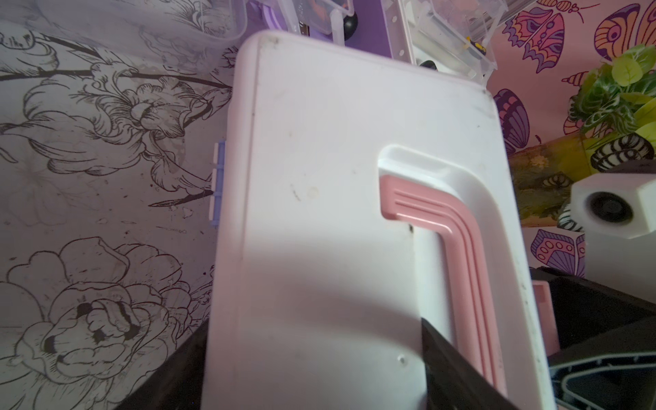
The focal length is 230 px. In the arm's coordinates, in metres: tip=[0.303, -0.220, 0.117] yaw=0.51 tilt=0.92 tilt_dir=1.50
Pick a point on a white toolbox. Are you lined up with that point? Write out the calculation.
White toolbox: pixel (331, 276)
Going straight down, the gripper lands at: (318, 331)
Gap right in the picture ≈ -0.010 m (measured parallel to the ground, though from here the point appears right of the landing spot)
Gap up in the picture ≈ 0.021 m
Picture right, in the arm's axes = (cos(yaw), sin(yaw)) = (cos(0.51), sin(0.51)) = (0.873, 0.488)
Picture up, in the arm's axes = (-sin(yaw), cos(yaw)) = (-0.488, 0.873)
Move = gap right · picture right + gap up · picture up = -0.010 · (0.873, 0.488) + 0.021 · (-0.488, 0.873) = (-0.019, 0.013) m
New position = tip + move = (0.303, -0.220) + (-0.019, 0.013) = (0.284, -0.207) m
Distance to move = √((-0.019)² + 0.013²) = 0.023 m
Lined up (within 0.02 m)? 0.023 ≥ 0.02, so no
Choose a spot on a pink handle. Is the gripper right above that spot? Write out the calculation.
Pink handle: pixel (415, 204)
Going straight down, the gripper lands at: (318, 331)
Gap right in the picture ≈ 0.024 m
Gap up in the picture ≈ 0.047 m
Picture right, in the arm's axes = (cos(yaw), sin(yaw)) = (cos(0.51), sin(0.51)) = (0.873, 0.488)
Picture up, in the arm's axes = (-sin(yaw), cos(yaw)) = (-0.488, 0.873)
Move = gap right · picture right + gap up · picture up = 0.024 · (0.873, 0.488) + 0.047 · (-0.488, 0.873) = (-0.002, 0.053) m
New position = tip + move = (0.303, -0.220) + (-0.002, 0.053) = (0.301, -0.167) m
Distance to move = √((-0.002)² + 0.053²) = 0.053 m
Lined up (within 0.02 m)? 0.053 ≥ 0.02, so no
